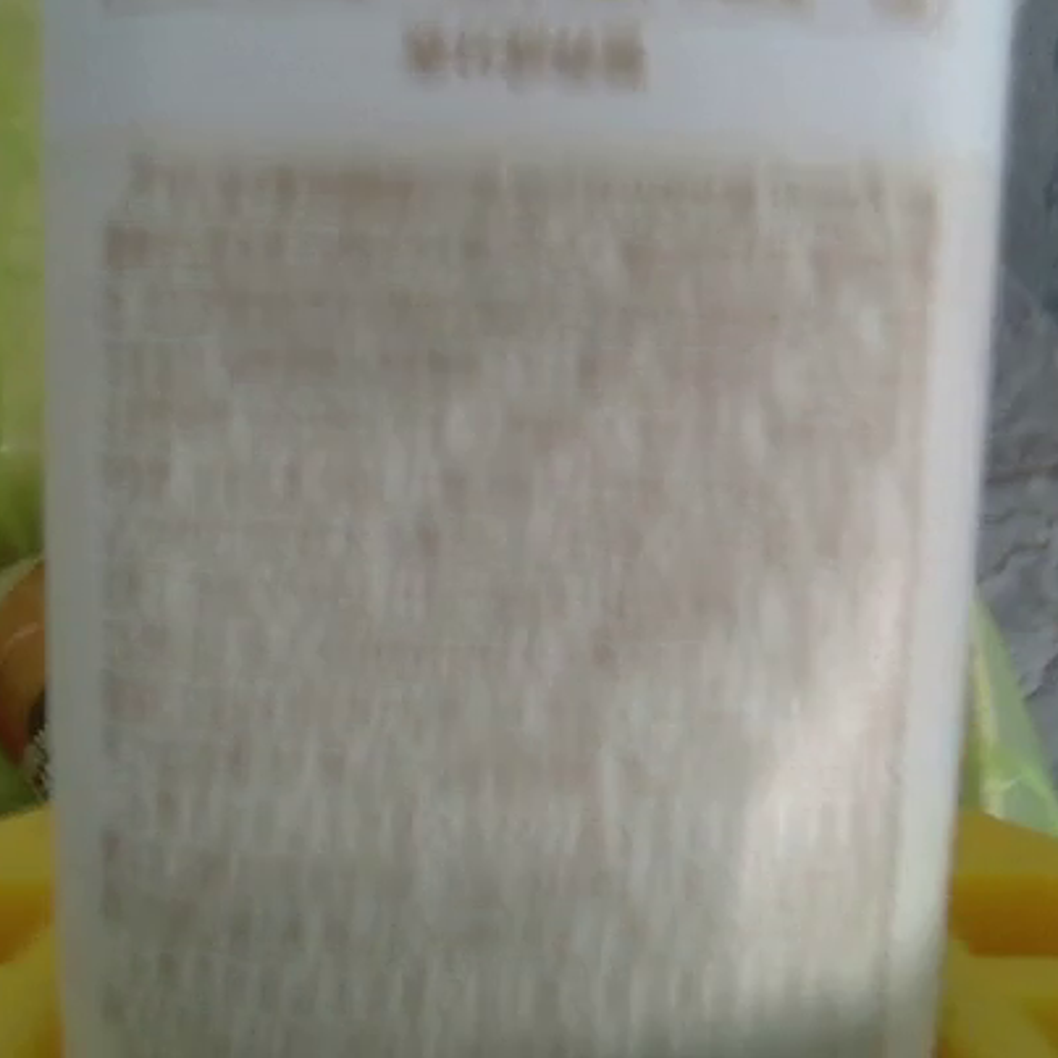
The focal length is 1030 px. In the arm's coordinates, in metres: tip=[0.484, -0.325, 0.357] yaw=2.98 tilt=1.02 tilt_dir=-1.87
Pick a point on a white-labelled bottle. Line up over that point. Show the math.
White-labelled bottle: pixel (518, 460)
Where the gripper would land: (491, 822)
Gap right in the picture ≈ -0.010 m (as if seen from straight overhead; perspective puts the point's pixel right of the landing spot)
Gap up in the picture ≈ 0.007 m
Picture right, in the arm's axes = (cos(yaw), sin(yaw)) = (cos(2.98), sin(2.98)) = (-0.987, 0.161)
Picture up, in the arm's axes = (-sin(yaw), cos(yaw)) = (-0.161, -0.987)
Move = gap right · picture right + gap up · picture up = -0.010 · (-0.987, 0.161) + 0.007 · (-0.161, -0.987) = (0.009, -0.009) m
New position = tip + move = (0.484, -0.325) + (0.009, -0.009) = (0.493, -0.334) m
Length of the move = √(0.009² + (-0.009)²) = 0.013 m
Lined up before the move (within 0.02 m)? 0.013 < 0.02, so yes
